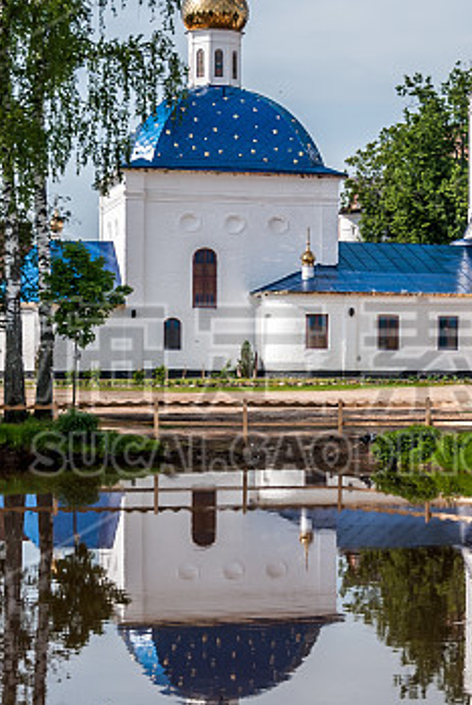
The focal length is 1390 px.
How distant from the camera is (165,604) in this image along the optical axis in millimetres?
13565

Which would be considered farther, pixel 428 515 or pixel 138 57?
pixel 138 57

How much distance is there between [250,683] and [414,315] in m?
39.3

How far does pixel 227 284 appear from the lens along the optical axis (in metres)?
50.3

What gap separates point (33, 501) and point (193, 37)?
3466 centimetres

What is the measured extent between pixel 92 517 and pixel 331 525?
11.4ft

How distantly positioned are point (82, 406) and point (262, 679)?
2368 centimetres

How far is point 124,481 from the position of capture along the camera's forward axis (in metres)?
25.4

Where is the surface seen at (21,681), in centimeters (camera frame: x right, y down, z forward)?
(-161, 248, 1053)

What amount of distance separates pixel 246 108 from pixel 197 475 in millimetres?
28023

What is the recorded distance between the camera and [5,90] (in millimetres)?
25134

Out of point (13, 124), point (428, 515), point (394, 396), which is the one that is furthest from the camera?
point (394, 396)

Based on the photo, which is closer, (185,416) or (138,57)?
(138,57)

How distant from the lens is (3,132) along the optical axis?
24688 mm

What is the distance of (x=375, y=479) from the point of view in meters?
26.4

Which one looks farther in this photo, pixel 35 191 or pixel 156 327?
pixel 156 327

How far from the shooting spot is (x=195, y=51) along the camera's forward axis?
53767 mm

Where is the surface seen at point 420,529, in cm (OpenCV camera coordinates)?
(256, 247, 1911)

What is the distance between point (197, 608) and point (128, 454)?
14.1m

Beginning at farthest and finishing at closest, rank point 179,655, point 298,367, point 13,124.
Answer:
point 298,367
point 13,124
point 179,655

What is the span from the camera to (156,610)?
523 inches

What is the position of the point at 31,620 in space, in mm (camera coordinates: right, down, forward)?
(-1862, 2453, 12756)

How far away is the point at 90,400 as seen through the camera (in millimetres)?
37696
